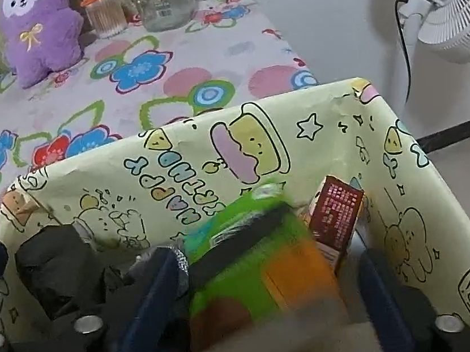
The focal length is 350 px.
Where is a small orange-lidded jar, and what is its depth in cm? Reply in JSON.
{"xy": [103, 11], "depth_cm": 46.5}
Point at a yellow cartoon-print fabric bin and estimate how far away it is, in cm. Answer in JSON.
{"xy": [440, 197], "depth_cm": 11.2}
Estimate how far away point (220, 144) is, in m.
0.163
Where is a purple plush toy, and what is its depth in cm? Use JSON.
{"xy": [41, 16], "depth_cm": 40.4}
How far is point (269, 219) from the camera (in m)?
0.132
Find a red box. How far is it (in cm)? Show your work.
Pixel: (336, 217)
Opposite edges: (309, 216), (354, 231)
Span in the image = sqrt((354 - 309)^2 + (231 - 216)^2) = 47 px
Real span: about 2.2 cm
Distance = focal length * real span / span in the image = 350 * 2.2 / 47 = 16.4 cm
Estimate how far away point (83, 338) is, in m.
0.066
